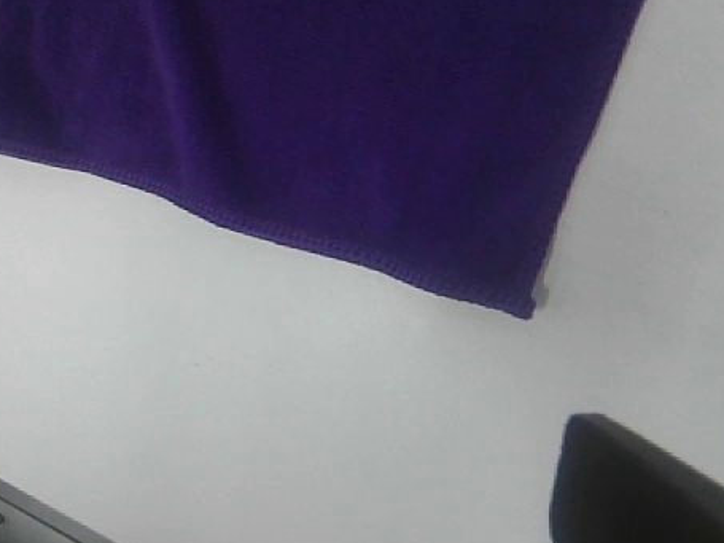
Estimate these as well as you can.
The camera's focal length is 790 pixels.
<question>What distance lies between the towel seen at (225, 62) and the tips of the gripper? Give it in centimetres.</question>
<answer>16.9 cm</answer>
